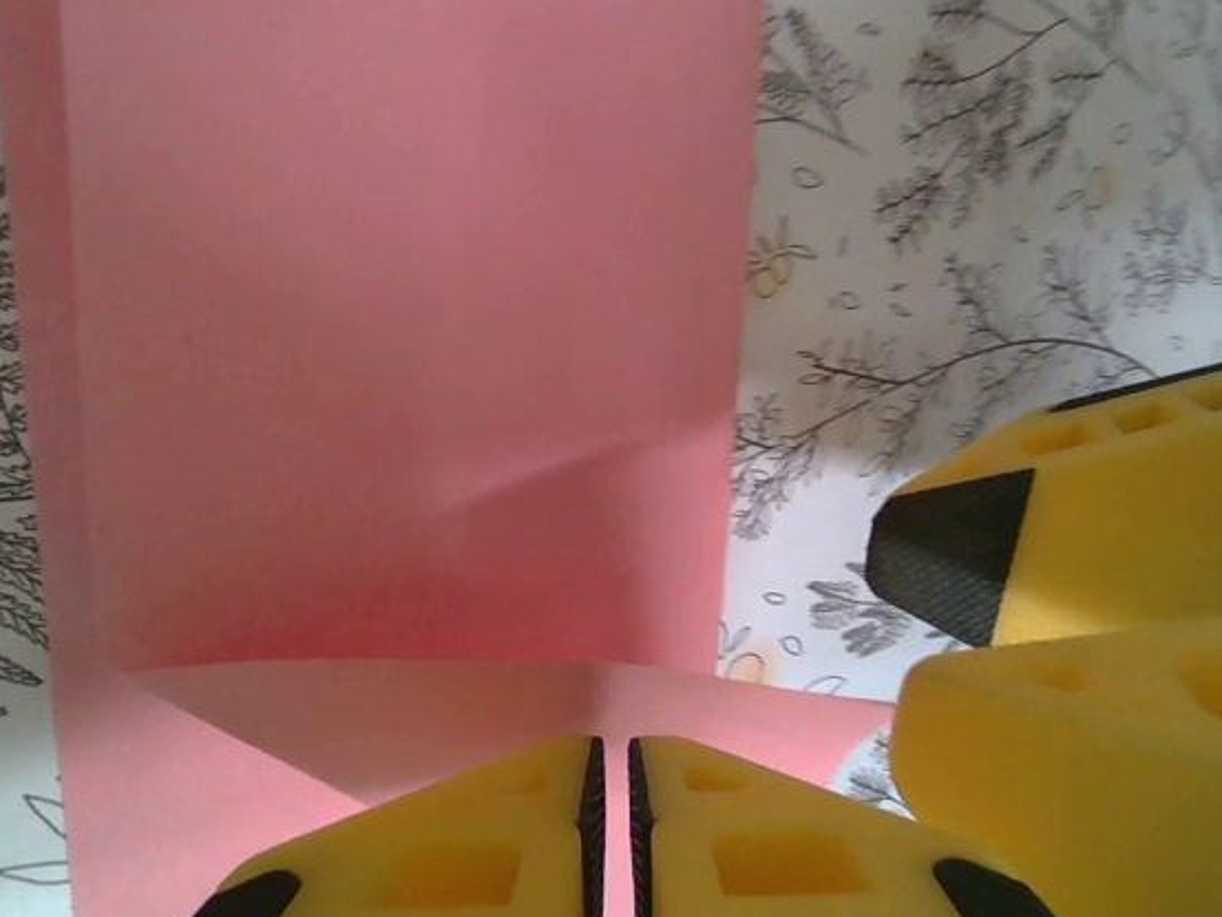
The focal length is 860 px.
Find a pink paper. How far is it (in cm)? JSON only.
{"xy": [381, 235], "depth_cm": 10.8}
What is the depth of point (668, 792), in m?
0.07
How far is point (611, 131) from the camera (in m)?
0.12
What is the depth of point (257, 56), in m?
0.10
